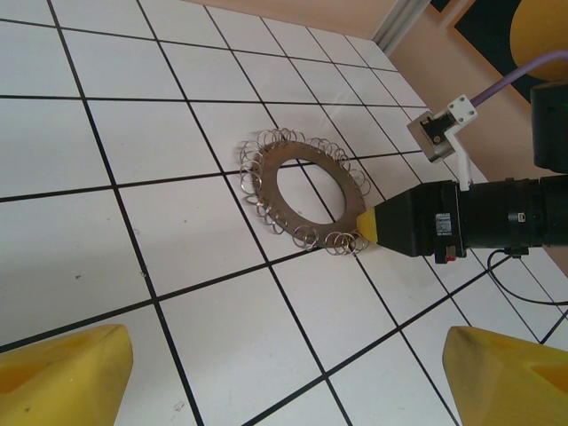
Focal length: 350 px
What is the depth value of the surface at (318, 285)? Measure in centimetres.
Approximately 32 centimetres.
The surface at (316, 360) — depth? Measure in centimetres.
Approximately 28 centimetres.
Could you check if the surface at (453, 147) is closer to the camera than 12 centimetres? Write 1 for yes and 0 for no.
0
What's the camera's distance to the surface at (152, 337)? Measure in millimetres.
Approximately 231 millimetres.
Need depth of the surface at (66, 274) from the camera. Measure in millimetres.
Approximately 229 millimetres.
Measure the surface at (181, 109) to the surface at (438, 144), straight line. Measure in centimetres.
Approximately 25 centimetres.
